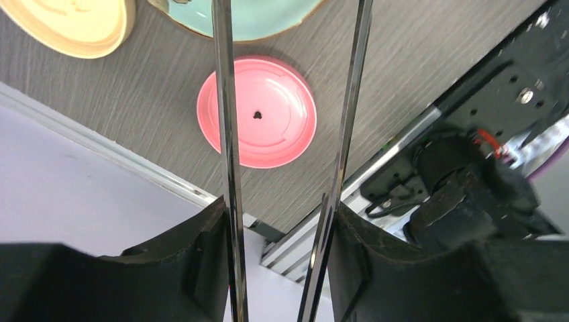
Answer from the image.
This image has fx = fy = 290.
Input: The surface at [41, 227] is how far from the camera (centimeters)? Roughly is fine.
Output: Approx. 33 cm.
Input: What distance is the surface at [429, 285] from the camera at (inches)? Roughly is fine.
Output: Approx. 2 in.
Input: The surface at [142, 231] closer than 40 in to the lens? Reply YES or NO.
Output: YES.
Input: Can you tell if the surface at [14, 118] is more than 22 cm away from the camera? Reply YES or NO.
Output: YES.
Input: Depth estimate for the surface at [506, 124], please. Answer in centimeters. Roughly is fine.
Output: Approx. 29 cm.
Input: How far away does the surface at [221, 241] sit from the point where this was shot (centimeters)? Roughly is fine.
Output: Approx. 10 cm.
